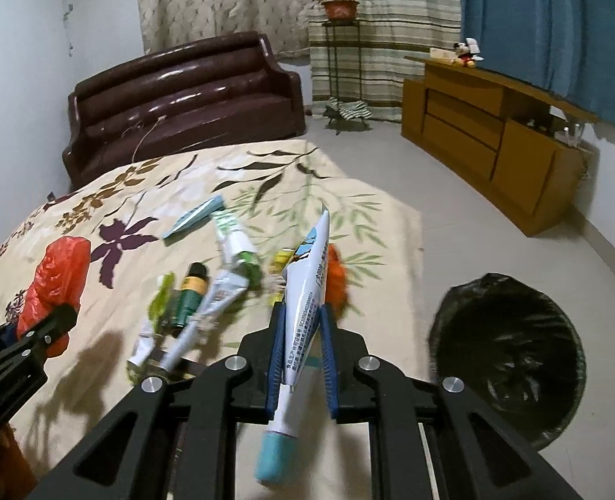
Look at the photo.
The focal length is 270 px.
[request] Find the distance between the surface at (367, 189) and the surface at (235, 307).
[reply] Looks like 209 mm.
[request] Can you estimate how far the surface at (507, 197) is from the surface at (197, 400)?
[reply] I'd say 1546 mm.
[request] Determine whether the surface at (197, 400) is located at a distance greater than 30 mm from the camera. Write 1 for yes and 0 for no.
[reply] 1
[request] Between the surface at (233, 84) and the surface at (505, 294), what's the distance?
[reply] Close to 2425 mm.
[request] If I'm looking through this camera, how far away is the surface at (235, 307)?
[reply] 214 mm or so.
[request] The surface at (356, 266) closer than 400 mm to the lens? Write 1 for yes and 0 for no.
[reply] 1
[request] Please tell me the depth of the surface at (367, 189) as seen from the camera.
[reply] Looks like 323 mm.
